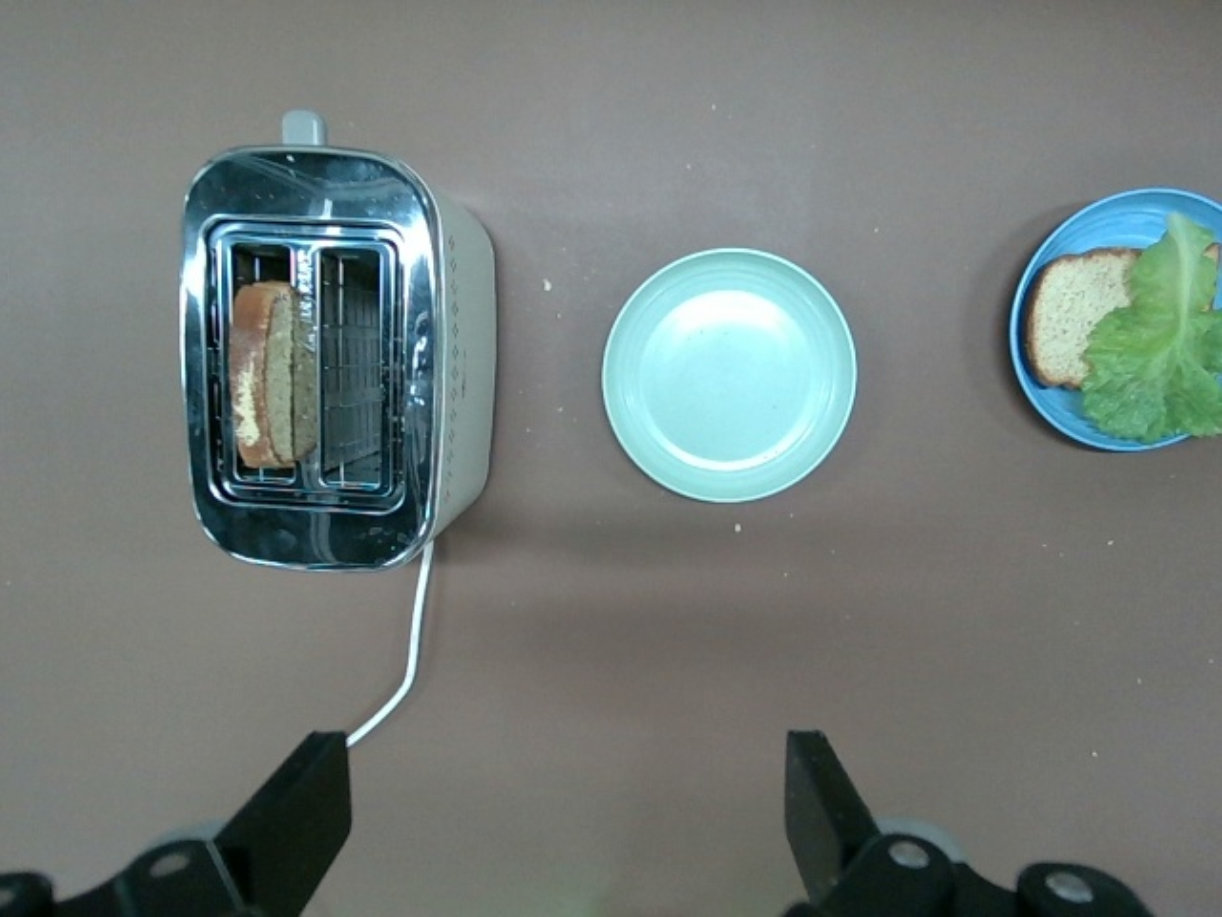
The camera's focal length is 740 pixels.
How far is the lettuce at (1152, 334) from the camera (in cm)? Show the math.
Actual size ≈ 14.7 cm
Edges: (1152, 245), (1152, 440)
Size in the image = 440 - 245 = 195 px
Distance = focal length * actual size / size in the image = 740 * 14.7 / 195 = 55.8 cm
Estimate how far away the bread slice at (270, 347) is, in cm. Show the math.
Actual size ≈ 10.0 cm
Edges: (268, 283), (276, 466)
Size in the image = sqrt((276 - 268)^2 + (466 - 283)^2) = 183 px
Distance = focal length * actual size / size in the image = 740 * 10.0 / 183 = 40.4 cm
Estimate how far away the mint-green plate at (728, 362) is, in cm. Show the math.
Actual size ≈ 19.8 cm
Edges: (729, 249), (729, 501)
Size in the image = 501 - 249 = 252 px
Distance = focal length * actual size / size in the image = 740 * 19.8 / 252 = 58.1 cm
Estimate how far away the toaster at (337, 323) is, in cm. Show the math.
Actual size ≈ 24.3 cm
Edges: (337, 148), (337, 568)
Size in the image = 568 - 148 = 420 px
Distance = focal length * actual size / size in the image = 740 * 24.3 / 420 = 42.8 cm
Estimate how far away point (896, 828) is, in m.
0.666
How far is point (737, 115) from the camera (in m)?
0.571
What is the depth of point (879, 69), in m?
0.563
